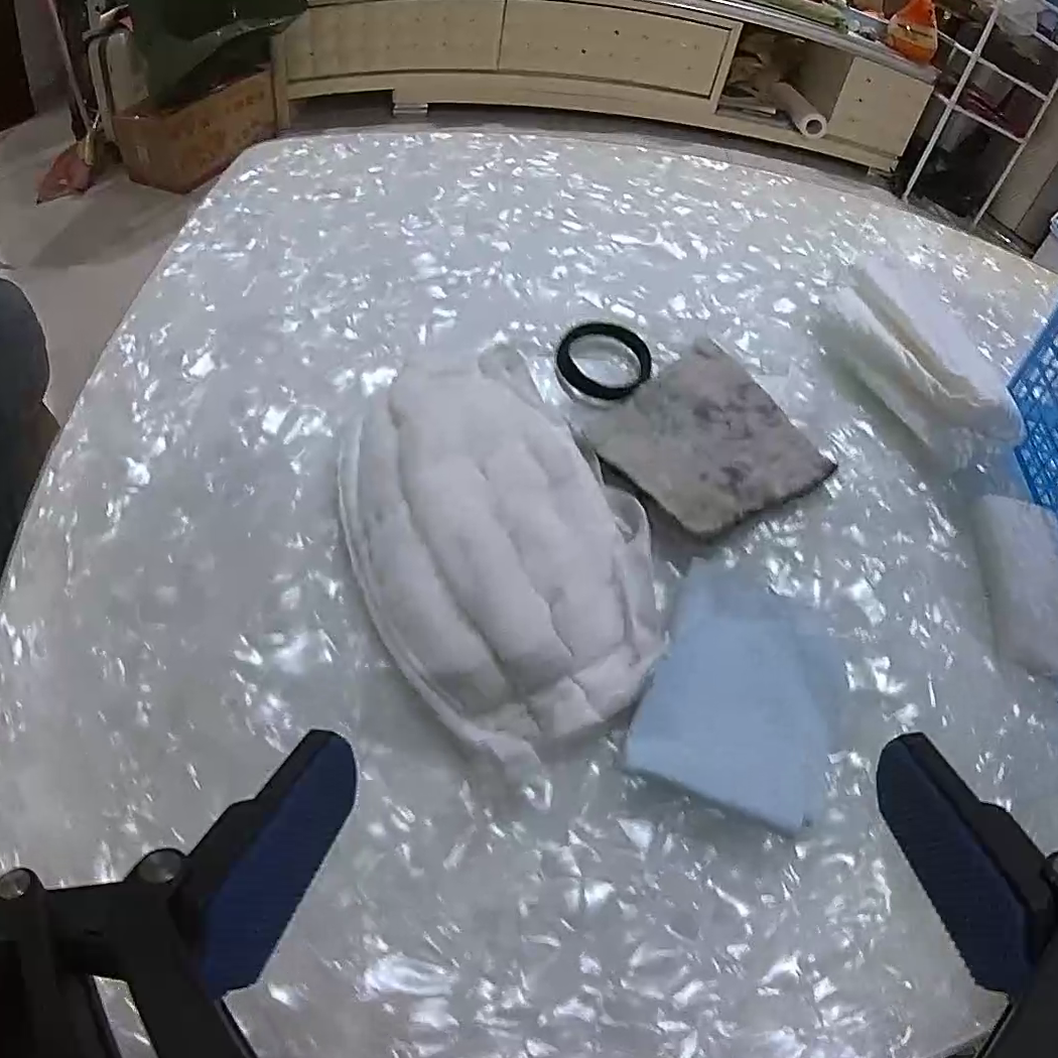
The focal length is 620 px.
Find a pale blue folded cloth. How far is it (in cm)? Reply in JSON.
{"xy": [732, 713], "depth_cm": 21.0}
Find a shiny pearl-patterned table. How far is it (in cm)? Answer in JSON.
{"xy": [399, 301], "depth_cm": 28.1}
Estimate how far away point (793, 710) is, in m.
0.215
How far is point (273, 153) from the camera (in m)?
0.343
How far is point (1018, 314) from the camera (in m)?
0.409
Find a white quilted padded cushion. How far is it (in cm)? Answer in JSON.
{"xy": [492, 563], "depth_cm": 20.0}
